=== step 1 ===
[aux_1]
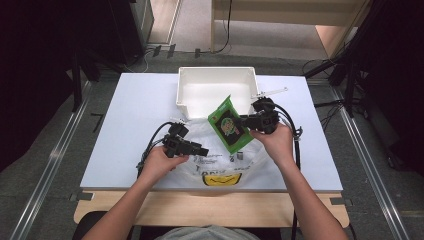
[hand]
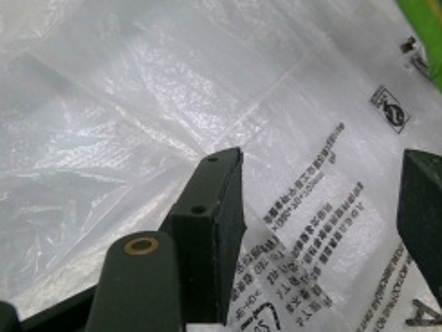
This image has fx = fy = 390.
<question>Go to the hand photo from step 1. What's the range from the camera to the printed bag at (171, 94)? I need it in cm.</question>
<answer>14.6 cm</answer>
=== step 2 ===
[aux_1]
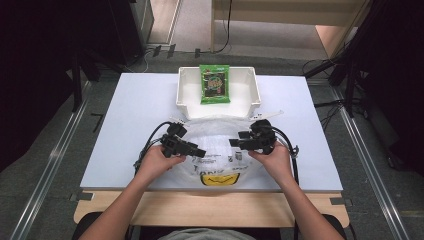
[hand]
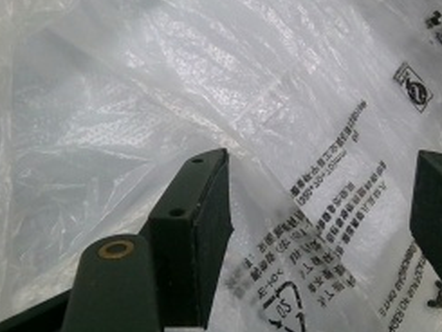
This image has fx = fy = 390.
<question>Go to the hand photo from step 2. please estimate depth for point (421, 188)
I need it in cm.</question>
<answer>9.4 cm</answer>
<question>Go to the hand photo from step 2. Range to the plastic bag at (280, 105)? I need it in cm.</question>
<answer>15.1 cm</answer>
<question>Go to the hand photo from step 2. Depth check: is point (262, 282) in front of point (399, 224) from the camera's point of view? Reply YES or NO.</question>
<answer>YES</answer>
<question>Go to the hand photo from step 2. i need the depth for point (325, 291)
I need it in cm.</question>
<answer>13.5 cm</answer>
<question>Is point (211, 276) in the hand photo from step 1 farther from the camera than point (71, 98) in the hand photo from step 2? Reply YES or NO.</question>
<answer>NO</answer>
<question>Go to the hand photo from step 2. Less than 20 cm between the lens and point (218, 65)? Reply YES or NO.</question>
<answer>YES</answer>
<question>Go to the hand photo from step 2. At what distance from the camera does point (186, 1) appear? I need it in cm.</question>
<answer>14.6 cm</answer>
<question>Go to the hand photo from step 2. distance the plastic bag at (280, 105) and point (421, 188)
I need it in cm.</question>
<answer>6.9 cm</answer>
